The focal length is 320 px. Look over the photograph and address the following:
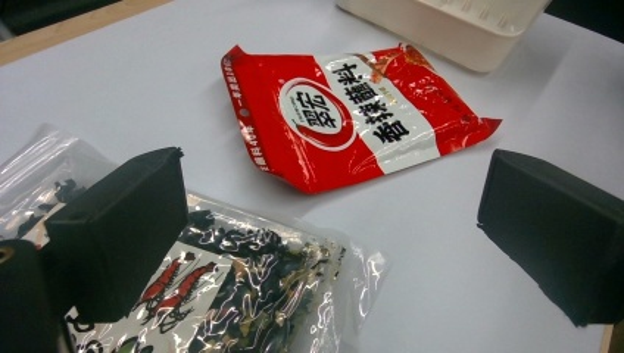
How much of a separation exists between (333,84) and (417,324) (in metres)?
0.218

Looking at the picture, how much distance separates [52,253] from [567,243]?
0.100 meters

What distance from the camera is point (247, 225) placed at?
208 mm

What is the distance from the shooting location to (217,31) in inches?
13.96

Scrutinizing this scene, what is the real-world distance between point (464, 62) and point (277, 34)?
208 millimetres

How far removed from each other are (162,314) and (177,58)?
0.256 m

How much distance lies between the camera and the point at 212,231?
0.652 ft

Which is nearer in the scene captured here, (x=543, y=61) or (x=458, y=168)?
(x=458, y=168)

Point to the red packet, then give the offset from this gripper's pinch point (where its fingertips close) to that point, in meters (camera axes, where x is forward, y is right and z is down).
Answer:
(346, 111), offset (0.184, 0.027, -0.055)

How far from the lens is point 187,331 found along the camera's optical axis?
15.7 centimetres

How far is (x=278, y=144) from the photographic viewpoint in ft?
0.796

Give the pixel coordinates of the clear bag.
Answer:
[243,293]

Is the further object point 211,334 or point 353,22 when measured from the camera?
point 353,22

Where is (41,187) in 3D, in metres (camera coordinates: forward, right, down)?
(0.216, -0.185, 0.007)

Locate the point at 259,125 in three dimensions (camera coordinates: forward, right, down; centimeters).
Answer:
(24.6, -4.0, -3.9)

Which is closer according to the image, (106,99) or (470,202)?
(470,202)

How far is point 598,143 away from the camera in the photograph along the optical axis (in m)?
0.305

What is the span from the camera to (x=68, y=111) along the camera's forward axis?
0.268m

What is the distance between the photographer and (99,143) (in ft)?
0.826
